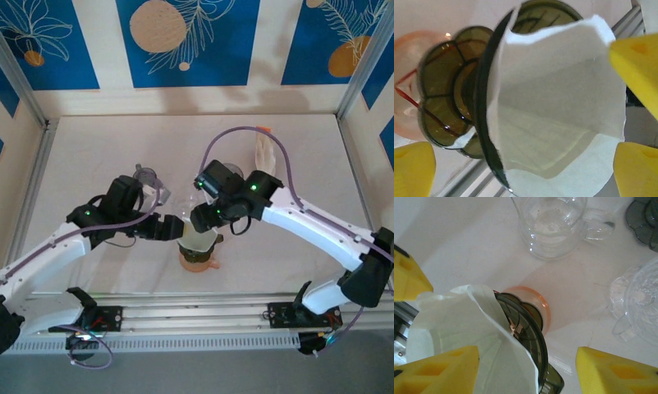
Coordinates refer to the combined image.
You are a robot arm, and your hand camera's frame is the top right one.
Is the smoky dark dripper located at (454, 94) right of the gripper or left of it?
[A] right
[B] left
[B]
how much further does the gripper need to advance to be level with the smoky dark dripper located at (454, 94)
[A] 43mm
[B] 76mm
[B]
